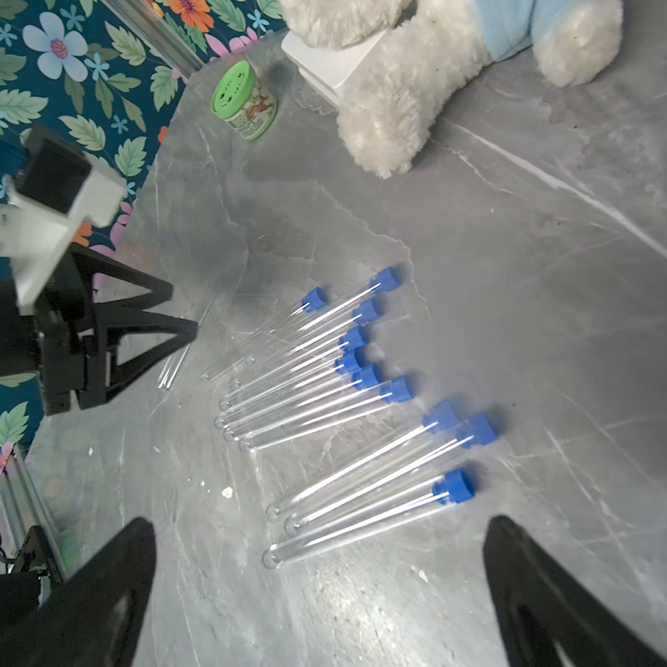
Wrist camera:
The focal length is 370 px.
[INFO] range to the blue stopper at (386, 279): 27.9 cm
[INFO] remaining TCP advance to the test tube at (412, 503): 9.5 cm
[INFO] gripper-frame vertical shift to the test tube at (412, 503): 10.3 cm down
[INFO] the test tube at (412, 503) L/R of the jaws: right
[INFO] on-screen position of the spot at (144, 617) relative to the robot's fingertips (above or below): below
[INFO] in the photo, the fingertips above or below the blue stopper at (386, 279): below
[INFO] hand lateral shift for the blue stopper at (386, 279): 5.5 cm to the right
